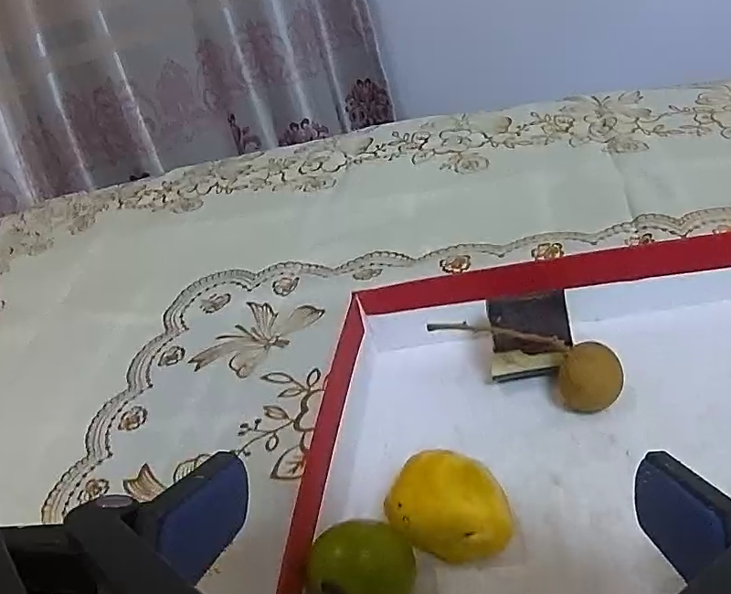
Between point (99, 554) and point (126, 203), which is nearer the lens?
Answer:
point (99, 554)
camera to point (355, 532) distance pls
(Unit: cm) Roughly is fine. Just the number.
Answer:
21
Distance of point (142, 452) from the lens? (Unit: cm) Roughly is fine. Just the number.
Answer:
32
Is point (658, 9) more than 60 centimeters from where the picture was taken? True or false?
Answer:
True
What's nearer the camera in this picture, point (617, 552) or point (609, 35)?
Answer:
point (617, 552)
